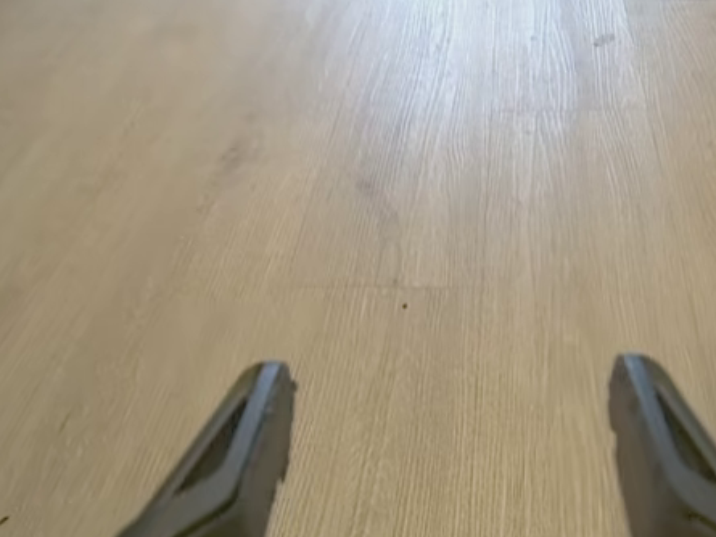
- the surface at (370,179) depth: 87.2 cm.
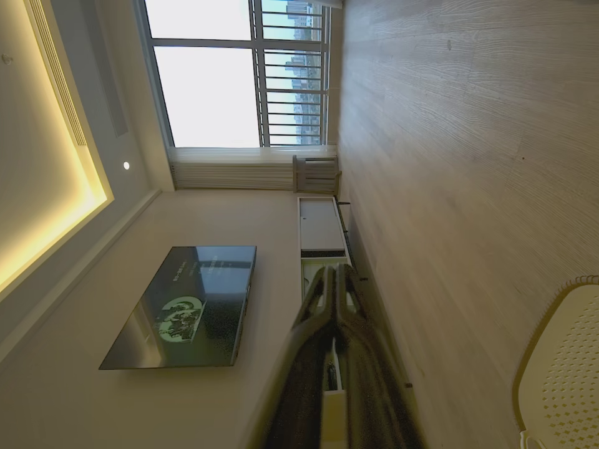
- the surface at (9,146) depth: 262.2 cm.
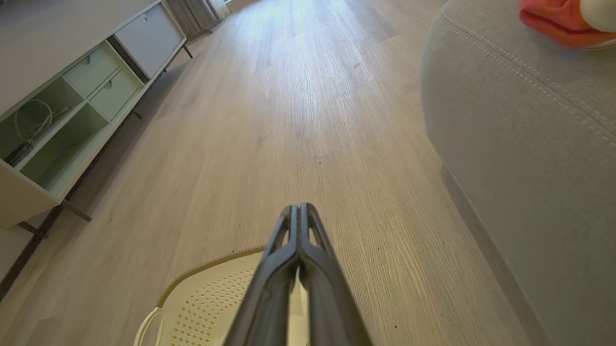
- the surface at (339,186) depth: 72.3 cm.
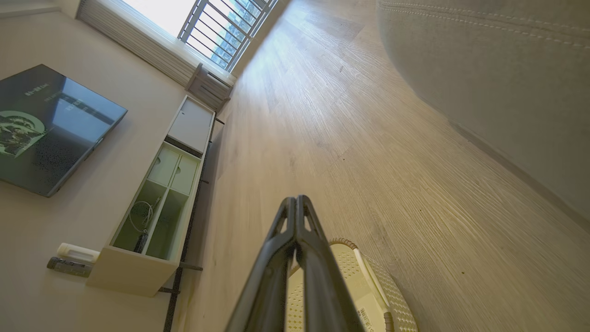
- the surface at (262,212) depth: 110.1 cm.
